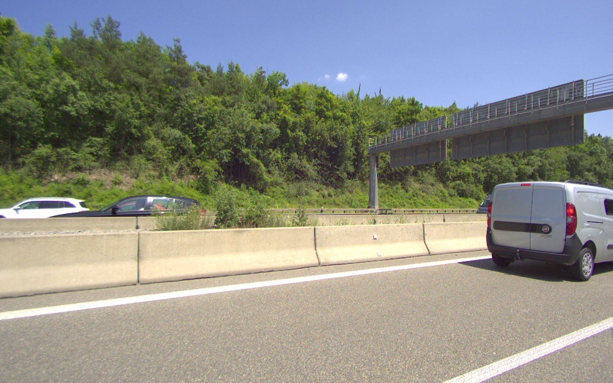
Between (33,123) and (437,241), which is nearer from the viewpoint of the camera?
(437,241)

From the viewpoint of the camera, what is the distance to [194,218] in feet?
23.1

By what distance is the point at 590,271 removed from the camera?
272 inches

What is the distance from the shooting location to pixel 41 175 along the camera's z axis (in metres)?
28.4

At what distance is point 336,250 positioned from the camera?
24.4ft

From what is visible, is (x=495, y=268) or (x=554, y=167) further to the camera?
(x=554, y=167)

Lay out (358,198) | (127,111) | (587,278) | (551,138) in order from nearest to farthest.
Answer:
(587,278), (551,138), (127,111), (358,198)

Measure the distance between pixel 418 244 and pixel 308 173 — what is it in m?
29.3

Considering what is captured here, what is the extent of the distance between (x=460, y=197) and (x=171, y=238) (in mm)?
51463

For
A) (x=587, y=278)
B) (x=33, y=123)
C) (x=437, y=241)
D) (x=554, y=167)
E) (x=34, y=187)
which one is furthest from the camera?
(x=554, y=167)

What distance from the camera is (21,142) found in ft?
94.1

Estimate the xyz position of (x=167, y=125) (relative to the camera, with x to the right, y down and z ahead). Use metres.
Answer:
(-13.98, -6.35, 33.21)

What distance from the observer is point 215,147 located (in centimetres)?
3796

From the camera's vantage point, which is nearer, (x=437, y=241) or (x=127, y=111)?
(x=437, y=241)

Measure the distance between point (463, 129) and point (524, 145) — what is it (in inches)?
177

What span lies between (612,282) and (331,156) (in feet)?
125

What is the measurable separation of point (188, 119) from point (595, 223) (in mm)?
34592

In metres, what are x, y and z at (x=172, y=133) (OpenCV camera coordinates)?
(-13.68, -5.72, 33.67)

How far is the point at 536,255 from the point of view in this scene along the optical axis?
6017 mm

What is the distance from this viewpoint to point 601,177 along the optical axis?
252 ft

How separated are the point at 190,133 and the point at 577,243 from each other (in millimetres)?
38518

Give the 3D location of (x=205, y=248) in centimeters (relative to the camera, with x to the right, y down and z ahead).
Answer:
(-188, 103, 612)

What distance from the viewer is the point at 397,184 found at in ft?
153
